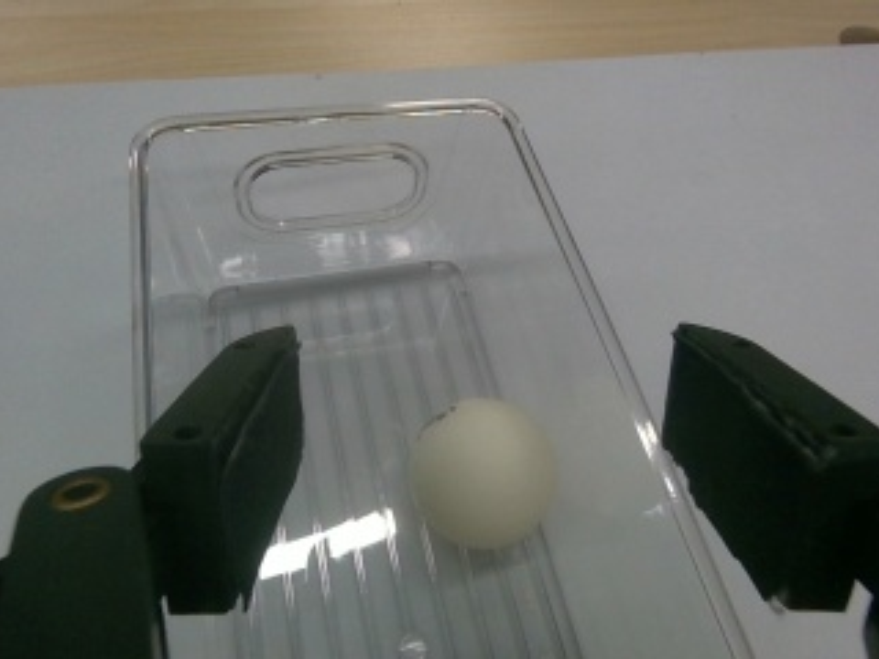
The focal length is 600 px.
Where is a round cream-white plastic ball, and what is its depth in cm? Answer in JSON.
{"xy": [479, 457], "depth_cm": 15.3}
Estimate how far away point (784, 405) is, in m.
0.074
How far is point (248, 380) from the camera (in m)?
0.082
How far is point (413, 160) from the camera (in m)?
0.177
